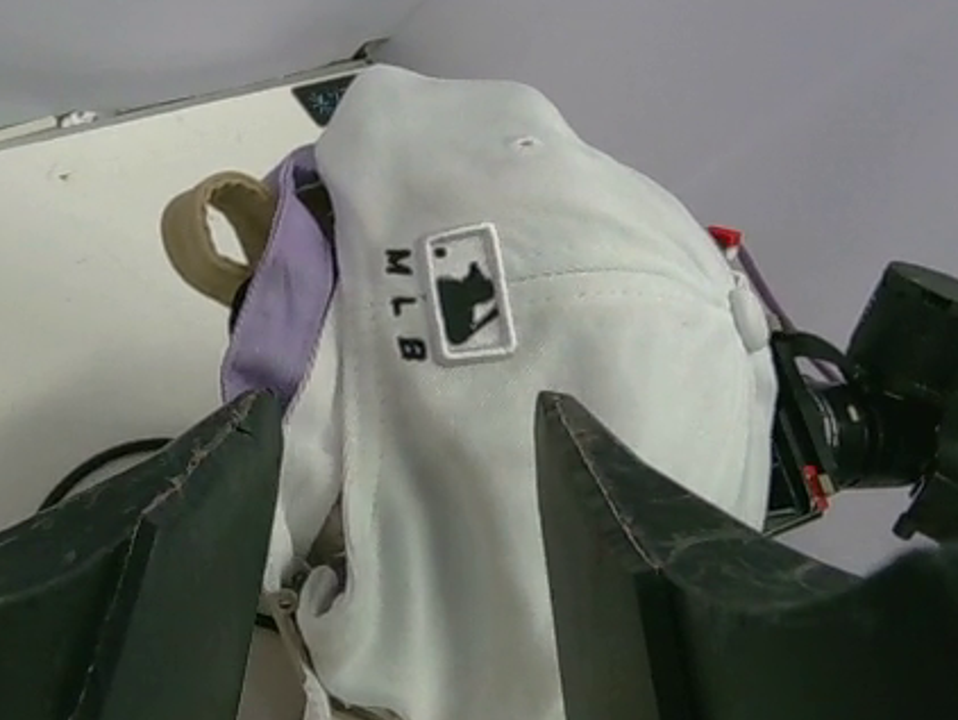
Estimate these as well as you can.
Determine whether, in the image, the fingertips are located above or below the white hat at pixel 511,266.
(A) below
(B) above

A

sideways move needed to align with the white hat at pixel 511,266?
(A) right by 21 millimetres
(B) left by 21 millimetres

A

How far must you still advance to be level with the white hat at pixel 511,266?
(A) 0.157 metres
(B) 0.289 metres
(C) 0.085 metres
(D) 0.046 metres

D

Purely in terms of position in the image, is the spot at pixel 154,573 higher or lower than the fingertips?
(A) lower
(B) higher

A

